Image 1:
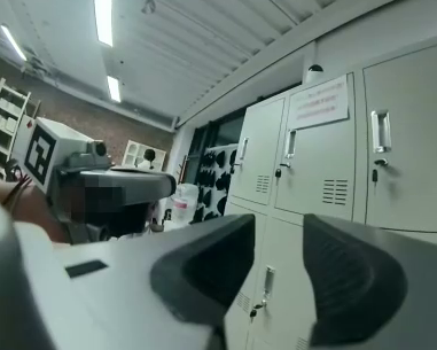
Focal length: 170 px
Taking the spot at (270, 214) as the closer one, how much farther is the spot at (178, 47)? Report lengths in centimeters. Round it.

134

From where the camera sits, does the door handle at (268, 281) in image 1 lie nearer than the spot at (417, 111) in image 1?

no

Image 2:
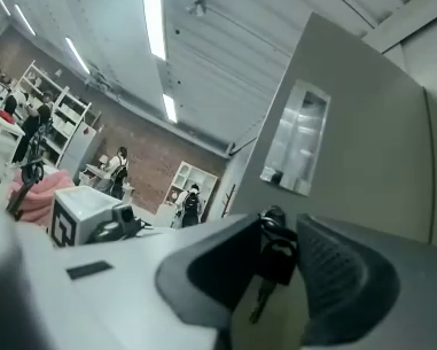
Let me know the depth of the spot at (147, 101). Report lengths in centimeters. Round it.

452

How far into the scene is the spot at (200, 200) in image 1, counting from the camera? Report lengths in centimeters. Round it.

333

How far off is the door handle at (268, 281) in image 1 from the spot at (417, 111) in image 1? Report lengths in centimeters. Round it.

62

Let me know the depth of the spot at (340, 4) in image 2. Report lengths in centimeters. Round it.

59

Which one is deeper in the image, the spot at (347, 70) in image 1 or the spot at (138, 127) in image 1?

spot at (138, 127) in image 1

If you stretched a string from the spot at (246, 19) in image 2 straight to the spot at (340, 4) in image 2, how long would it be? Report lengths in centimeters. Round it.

82

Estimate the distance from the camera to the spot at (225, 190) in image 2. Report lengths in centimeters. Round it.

425

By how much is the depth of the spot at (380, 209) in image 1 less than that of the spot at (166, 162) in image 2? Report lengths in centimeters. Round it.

471

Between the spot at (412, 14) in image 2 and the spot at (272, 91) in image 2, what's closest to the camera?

spot at (412, 14) in image 2

